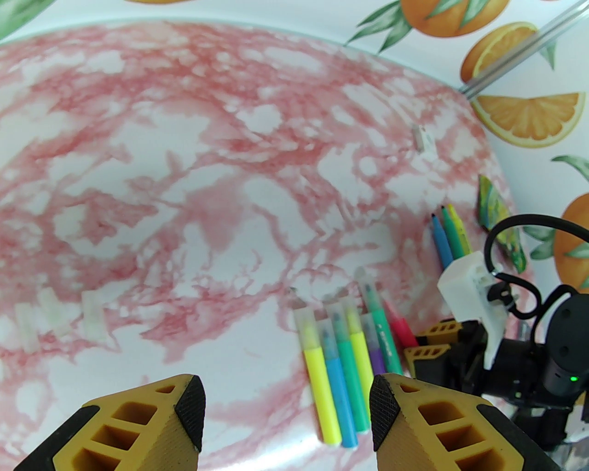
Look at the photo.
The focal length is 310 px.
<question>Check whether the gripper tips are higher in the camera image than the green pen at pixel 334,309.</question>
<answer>no</answer>
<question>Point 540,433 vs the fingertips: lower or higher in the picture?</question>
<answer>lower</answer>
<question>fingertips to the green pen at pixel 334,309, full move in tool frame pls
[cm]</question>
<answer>right by 5.4 cm, down by 9.5 cm and forward by 14.5 cm</answer>
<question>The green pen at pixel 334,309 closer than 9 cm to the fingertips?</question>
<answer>no</answer>
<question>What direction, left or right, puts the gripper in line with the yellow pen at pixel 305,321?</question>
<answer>right</answer>
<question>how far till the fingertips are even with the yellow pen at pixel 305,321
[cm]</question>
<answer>13.2 cm</answer>
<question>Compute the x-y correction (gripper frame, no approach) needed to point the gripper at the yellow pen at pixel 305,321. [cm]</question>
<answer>right by 2.8 cm and down by 9.5 cm</answer>
